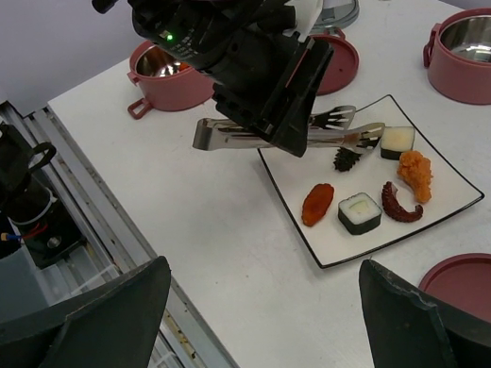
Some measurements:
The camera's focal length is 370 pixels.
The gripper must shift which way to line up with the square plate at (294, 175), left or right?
right
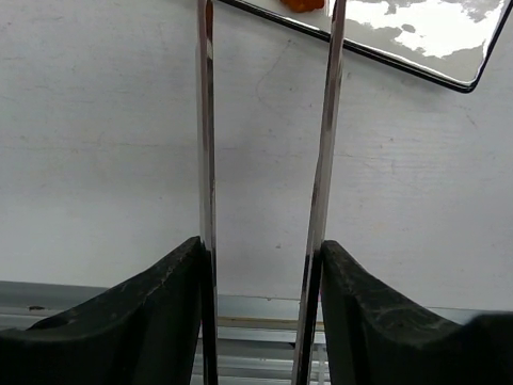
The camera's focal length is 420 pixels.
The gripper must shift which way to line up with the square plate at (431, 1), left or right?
right
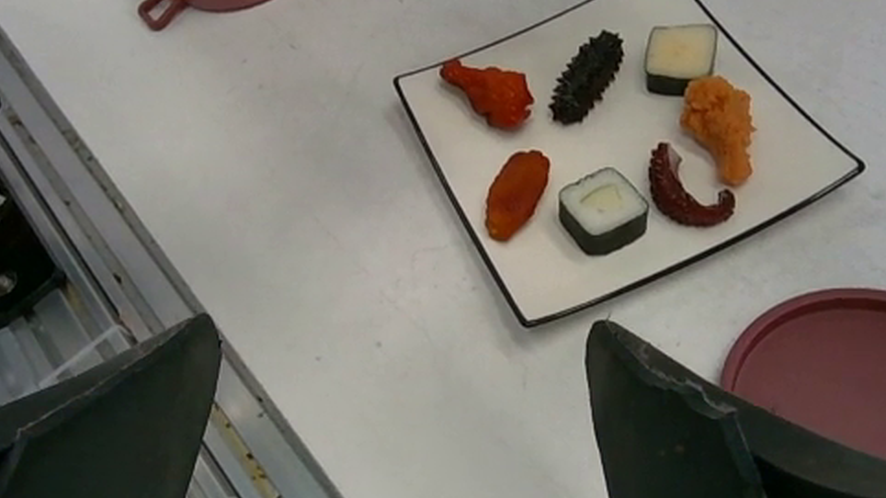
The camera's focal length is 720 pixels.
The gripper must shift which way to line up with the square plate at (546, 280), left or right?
right
